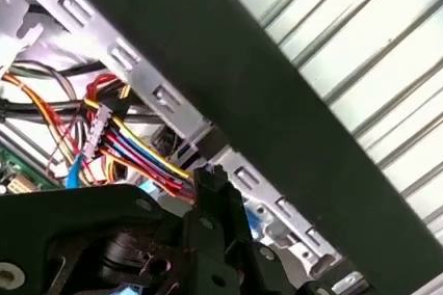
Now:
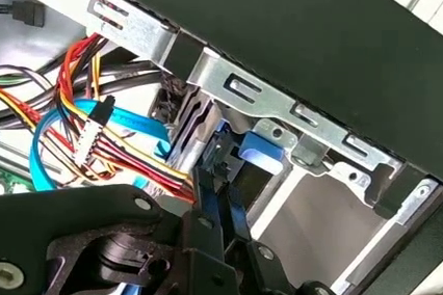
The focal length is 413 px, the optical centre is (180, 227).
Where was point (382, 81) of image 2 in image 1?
[344, 201]
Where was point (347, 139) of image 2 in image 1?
[309, 231]
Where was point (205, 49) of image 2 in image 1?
[228, 143]
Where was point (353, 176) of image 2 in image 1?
[305, 254]
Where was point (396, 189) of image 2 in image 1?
[333, 273]
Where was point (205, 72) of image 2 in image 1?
[223, 158]
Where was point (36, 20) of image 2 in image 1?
hidden
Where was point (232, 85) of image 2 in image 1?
[239, 173]
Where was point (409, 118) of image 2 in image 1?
[355, 230]
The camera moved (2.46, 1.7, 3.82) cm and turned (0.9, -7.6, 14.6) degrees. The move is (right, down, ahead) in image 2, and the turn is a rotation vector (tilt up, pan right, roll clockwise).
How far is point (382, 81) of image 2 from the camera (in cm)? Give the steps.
Match in image 1: (344, 201)
Lens distortion: small
With the camera's turn undone = (344, 201) rotated by (-0.9, 7.6, -14.6) degrees = (398, 156)
Parallax in y = 156 − 81 = 75 px
Pixels from centre = 156 − 227 = -71 px
Depth = (focal length × move down − pixels from centre × move ahead) / parallax = (413 × 1.7 − (-71) × 3.82) / 75 = (702.1 − (-271.22)) / 75 = 973.32 / 75 = 13.0 cm
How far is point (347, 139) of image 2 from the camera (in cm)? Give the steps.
Match in image 1: (309, 231)
Lens distortion: small
With the camera's turn undone = (309, 231) rotated by (-0.9, 7.6, -14.6) degrees = (369, 196)
Parallax in y = 196 − 139 = 57 px
Pixels from centre = 196 − 227 = -31 px
Depth = (focal length × move down − pixels from centre × move ahead) / parallax = (413 × 1.7 − (-31) × 3.82) / 57 = (702.1 − (-118.42)) / 57 = 820.52 / 57 = 14.4 cm
